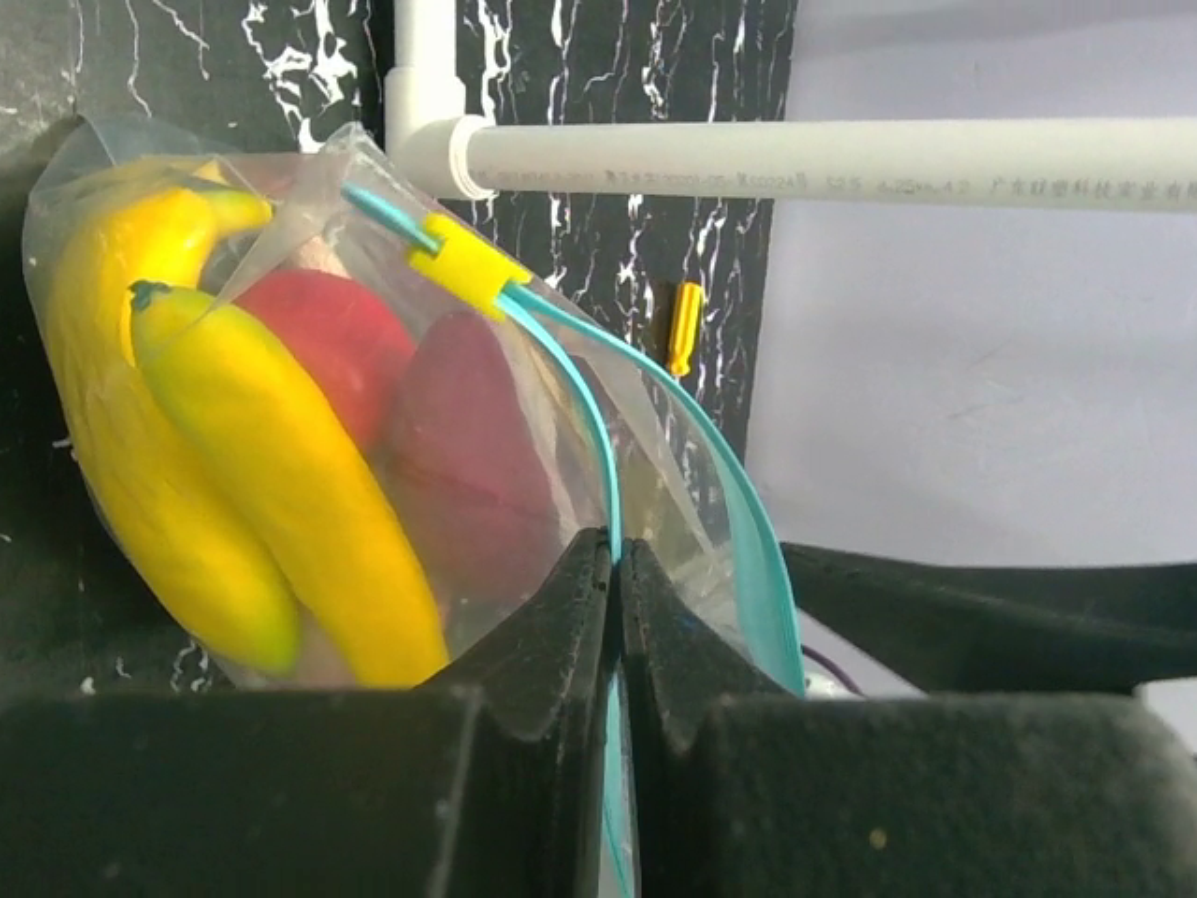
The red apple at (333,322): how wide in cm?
about 2.3 centimetres

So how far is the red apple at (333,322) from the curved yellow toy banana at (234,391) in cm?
about 2.7 centimetres

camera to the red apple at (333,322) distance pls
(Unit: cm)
about 18.6 centimetres

